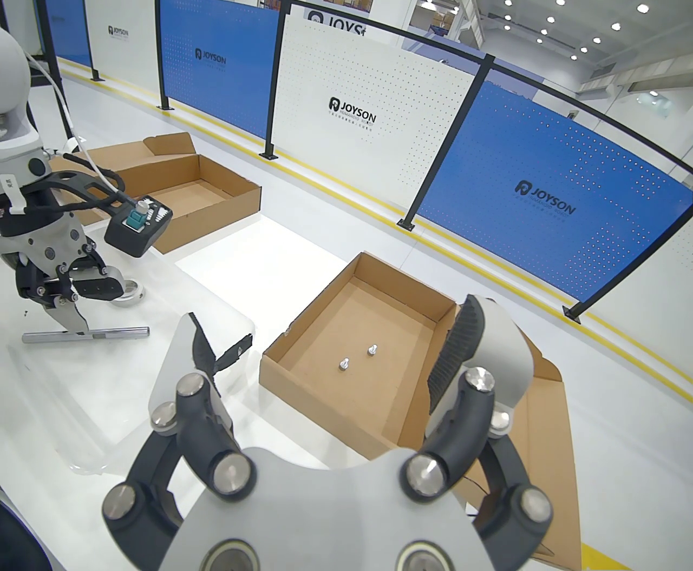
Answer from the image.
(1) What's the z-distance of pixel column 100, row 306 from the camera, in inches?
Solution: 14.6
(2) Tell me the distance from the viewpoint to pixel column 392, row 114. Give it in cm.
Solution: 169.6
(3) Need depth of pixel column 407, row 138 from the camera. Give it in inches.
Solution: 68.5
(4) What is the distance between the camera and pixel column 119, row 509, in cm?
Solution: 6.1
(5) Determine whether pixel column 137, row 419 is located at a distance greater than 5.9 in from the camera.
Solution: yes
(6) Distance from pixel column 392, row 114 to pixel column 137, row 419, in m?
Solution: 2.010
